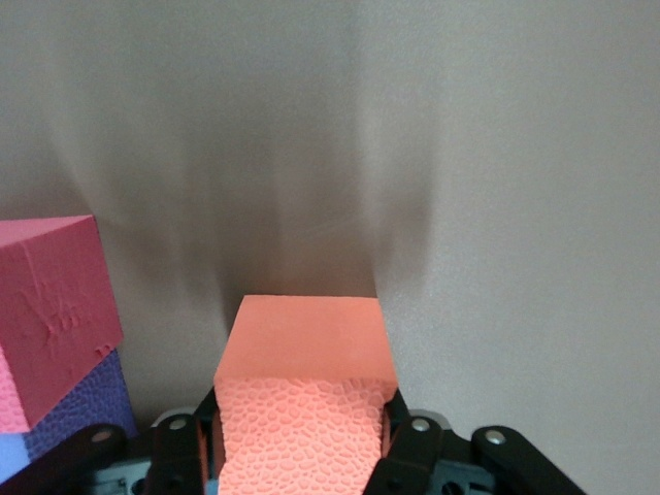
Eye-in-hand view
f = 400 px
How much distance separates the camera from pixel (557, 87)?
153 mm
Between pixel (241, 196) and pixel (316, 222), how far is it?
33 mm
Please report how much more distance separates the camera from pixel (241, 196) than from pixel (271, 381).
47 mm
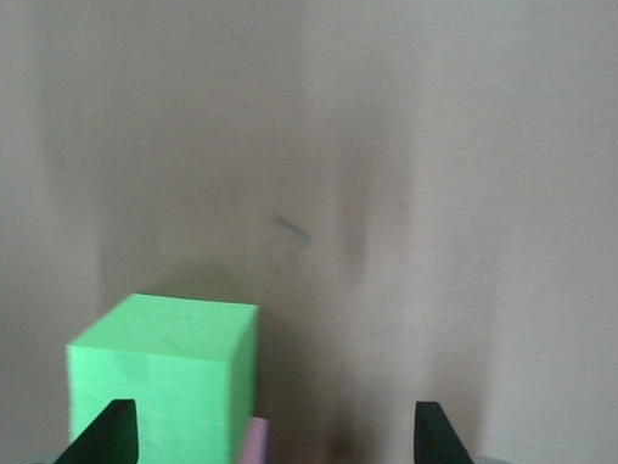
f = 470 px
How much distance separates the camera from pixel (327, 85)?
204 mm
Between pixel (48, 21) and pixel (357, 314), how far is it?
189 mm
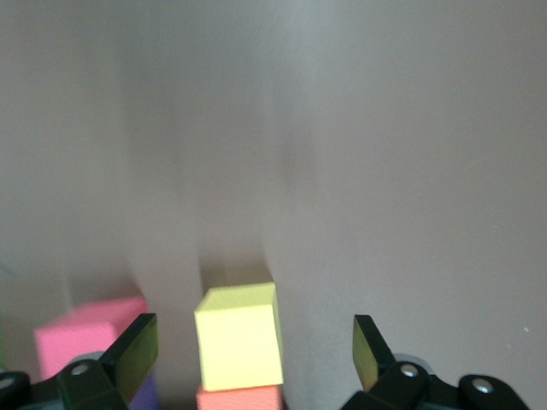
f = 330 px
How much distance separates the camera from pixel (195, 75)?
300 mm
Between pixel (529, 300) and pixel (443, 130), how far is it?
179 mm
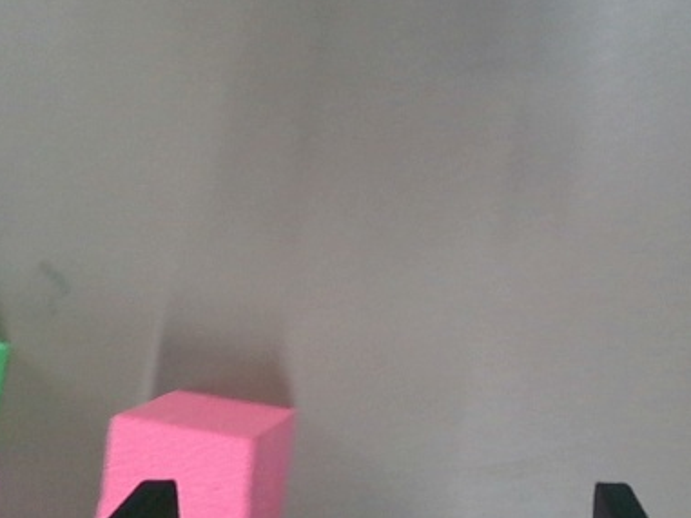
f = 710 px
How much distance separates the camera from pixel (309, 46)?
337 mm
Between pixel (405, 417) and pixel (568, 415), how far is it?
75 mm
